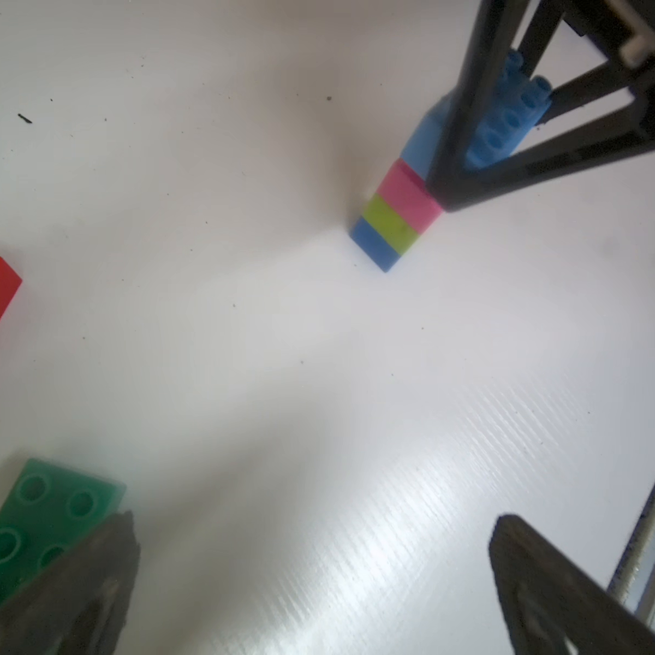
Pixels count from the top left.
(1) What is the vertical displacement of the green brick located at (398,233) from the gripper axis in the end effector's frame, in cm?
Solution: up: 4.2
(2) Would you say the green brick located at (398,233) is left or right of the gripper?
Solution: right
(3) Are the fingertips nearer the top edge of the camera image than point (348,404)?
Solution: no
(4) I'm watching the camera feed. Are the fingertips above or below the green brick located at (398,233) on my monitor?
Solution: below
